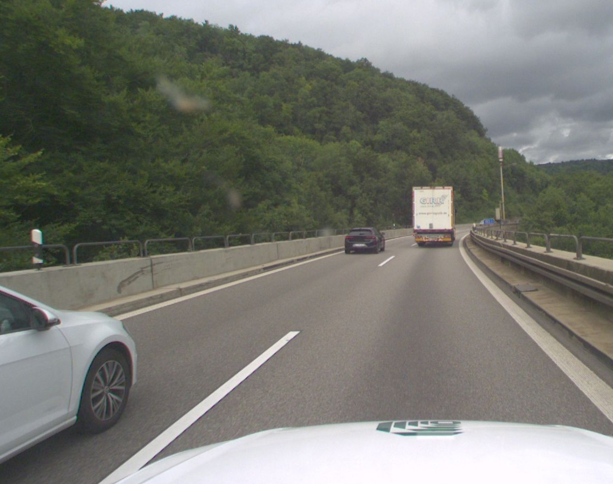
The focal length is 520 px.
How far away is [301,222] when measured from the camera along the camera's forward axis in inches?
1204

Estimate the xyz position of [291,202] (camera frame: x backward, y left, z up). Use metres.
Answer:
(-32.64, 0.71, 2.43)

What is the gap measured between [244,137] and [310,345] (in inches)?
818

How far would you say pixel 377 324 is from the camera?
26.0ft

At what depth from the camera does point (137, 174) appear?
19952 mm

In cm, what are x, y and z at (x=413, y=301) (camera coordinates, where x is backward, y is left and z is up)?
(-990, -211, -116)

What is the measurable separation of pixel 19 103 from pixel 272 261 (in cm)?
998

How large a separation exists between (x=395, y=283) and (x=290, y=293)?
287 centimetres

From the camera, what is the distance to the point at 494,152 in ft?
63.6

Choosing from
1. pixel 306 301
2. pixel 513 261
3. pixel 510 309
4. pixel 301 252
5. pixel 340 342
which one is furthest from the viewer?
pixel 301 252

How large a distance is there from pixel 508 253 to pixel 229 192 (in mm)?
13113

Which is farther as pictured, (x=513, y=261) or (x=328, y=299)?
(x=513, y=261)

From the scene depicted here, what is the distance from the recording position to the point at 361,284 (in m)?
13.3

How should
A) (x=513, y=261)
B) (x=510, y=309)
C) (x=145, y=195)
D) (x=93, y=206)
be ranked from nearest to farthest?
(x=510, y=309), (x=513, y=261), (x=93, y=206), (x=145, y=195)

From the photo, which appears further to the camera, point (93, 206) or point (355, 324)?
point (93, 206)

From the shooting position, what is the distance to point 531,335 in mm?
6536

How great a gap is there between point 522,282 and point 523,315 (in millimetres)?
3282

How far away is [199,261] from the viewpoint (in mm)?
15123

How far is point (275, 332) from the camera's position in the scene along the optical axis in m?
7.77

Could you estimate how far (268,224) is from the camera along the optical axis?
27.8m

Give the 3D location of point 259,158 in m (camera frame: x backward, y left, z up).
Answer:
(-29.56, 2.36, 4.58)

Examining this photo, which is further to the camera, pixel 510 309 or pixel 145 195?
pixel 145 195

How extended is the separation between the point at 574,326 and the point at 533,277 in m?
5.71
